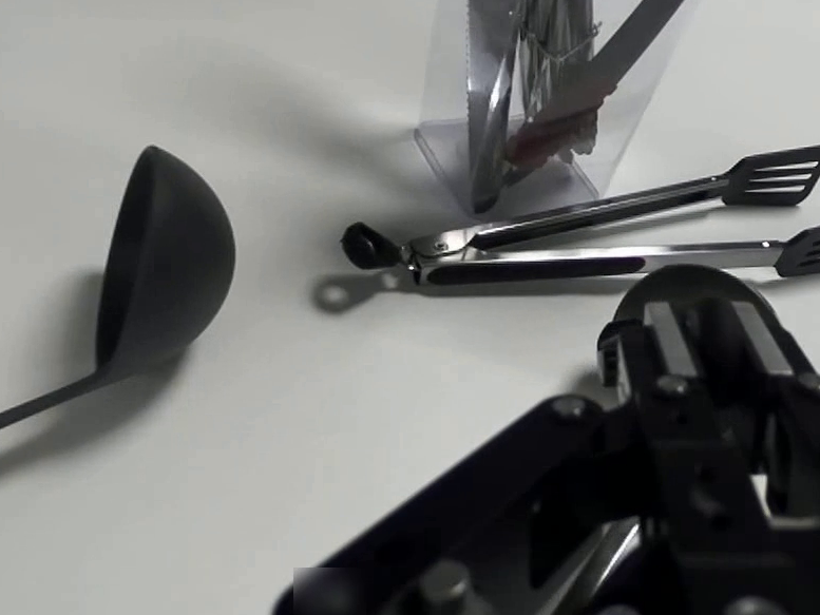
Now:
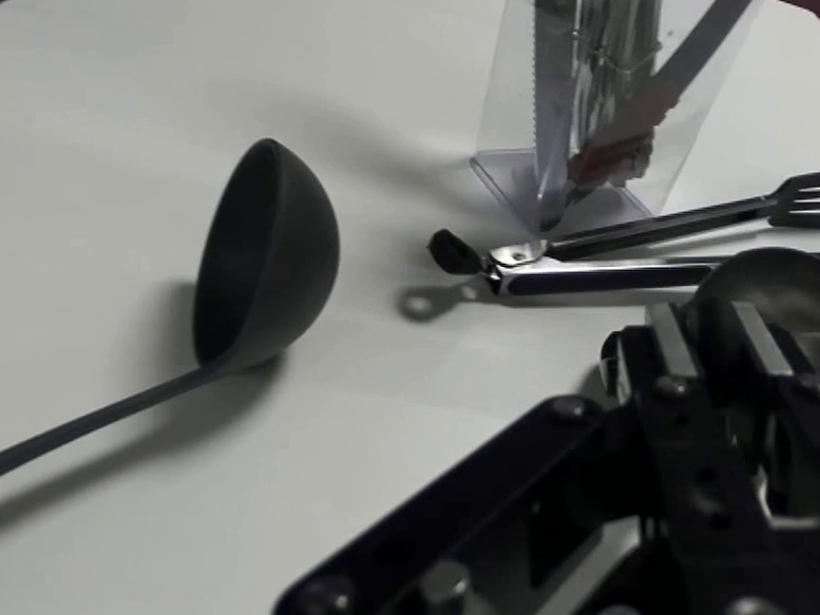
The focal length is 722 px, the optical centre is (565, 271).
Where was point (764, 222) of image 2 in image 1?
[717, 201]
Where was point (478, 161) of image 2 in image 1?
[421, 133]
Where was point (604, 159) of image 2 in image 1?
[540, 142]
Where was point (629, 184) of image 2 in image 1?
[577, 158]
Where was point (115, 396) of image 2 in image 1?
[5, 401]
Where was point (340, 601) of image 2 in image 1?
on the gripper
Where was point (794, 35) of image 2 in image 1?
out of view
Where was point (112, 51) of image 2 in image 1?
[48, 5]
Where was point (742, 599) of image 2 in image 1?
on the gripper
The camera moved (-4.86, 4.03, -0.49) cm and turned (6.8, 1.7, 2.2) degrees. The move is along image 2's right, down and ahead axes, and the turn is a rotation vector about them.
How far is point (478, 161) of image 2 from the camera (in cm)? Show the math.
Same point in image 1: (421, 133)
Lens distortion: small
With the camera's turn undone = (421, 133) rotated by (-6.8, -1.7, -2.2) degrees = (397, 226)
Shift in x = 397 - 478 = -81 px
Pixels from centre = 397 - 565 = -168 px
Depth = (focal length × move right - pixels from centre × move ahead) / shift = (722 × (-4.86) - (-168) × (-0.49)) / (-81) = (-3508.92 - 82.32) / (-81) = -3591.24 / (-81) = 44.3 cm
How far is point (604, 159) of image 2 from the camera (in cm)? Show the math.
Same point in image 1: (540, 142)
Lens distortion: small
With the camera's turn undone = (540, 142) rotated by (-6.8, -1.7, -2.2) degrees = (516, 230)
Shift in x = 516 - 604 = -88 px
Pixels from centre = 516 - 565 = -49 px
Depth = (focal length × move right - pixels from centre × move ahead) / shift = (722 × (-4.86) - (-49) × (-0.49)) / (-88) = (-3508.92 - 24.01) / (-88) = -3532.93 / (-88) = 40.1 cm
